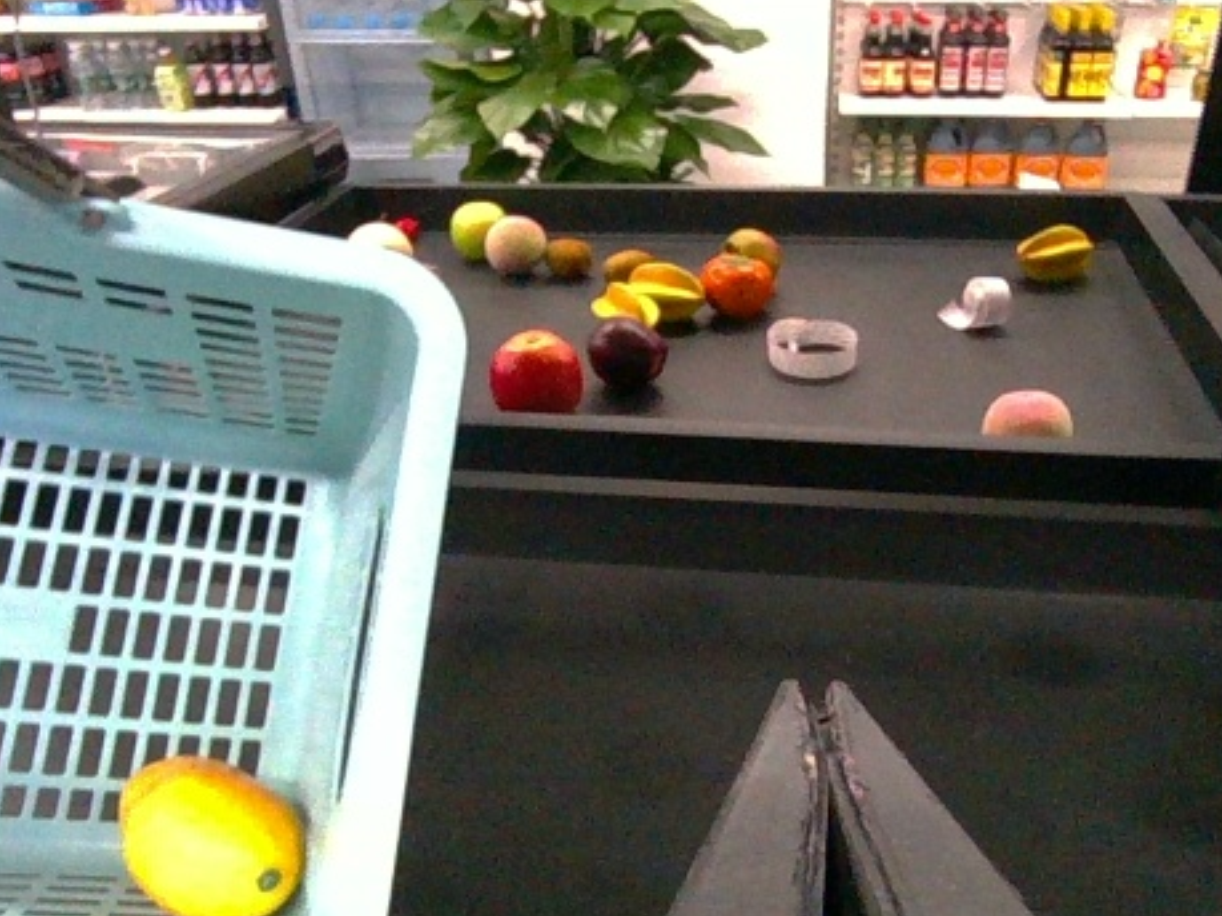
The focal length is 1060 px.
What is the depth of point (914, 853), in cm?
7.4
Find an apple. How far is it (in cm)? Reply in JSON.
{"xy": [536, 366], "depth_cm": 104.4}
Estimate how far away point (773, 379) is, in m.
1.116
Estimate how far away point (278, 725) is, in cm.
50.4
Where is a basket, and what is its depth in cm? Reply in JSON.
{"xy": [153, 432], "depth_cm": 50.6}
